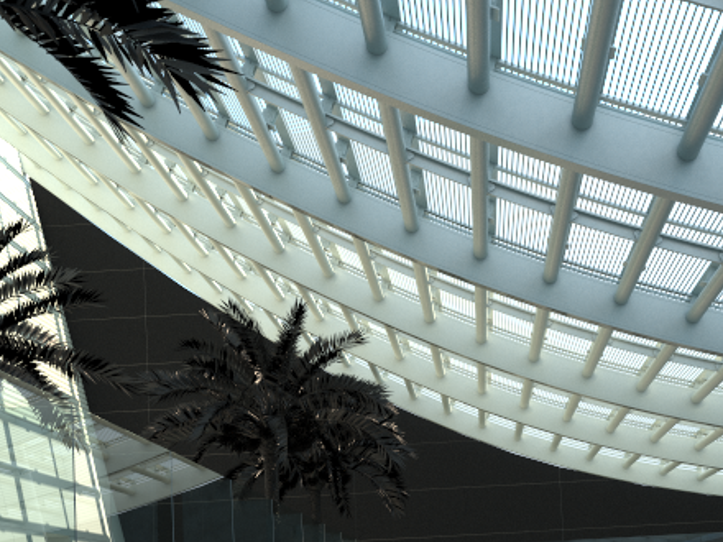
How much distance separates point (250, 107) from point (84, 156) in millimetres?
9800

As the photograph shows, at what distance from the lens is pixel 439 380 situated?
3065 centimetres

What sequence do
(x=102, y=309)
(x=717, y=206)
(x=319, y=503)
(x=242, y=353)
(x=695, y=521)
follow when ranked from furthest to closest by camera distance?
(x=102, y=309), (x=695, y=521), (x=319, y=503), (x=242, y=353), (x=717, y=206)

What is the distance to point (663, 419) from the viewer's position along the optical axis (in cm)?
2715

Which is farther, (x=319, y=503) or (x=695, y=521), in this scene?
(x=695, y=521)

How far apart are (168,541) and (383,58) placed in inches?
181

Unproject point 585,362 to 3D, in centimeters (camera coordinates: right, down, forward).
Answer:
(395, 160, 2512)

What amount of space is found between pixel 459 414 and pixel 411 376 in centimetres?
614

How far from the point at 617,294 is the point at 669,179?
225 inches

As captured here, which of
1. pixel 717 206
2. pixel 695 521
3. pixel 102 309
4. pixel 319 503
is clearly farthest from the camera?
pixel 102 309

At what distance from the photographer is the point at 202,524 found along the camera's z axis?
42.7 ft

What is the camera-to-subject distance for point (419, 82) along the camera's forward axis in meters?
12.9

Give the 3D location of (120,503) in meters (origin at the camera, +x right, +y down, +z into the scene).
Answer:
(-1.70, 1.64, 10.14)

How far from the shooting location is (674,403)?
24082 mm

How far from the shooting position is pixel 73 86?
19.7 metres

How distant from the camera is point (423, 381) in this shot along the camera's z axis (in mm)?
30661

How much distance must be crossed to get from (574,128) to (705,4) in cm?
301

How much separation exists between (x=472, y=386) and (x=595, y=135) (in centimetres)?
1828

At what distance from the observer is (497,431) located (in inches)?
1431

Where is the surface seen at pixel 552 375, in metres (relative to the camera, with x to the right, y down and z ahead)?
(3.27, 1.77, 24.37)

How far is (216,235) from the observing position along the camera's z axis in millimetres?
25419

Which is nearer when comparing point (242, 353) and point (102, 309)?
point (242, 353)

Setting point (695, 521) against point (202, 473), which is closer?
point (202, 473)
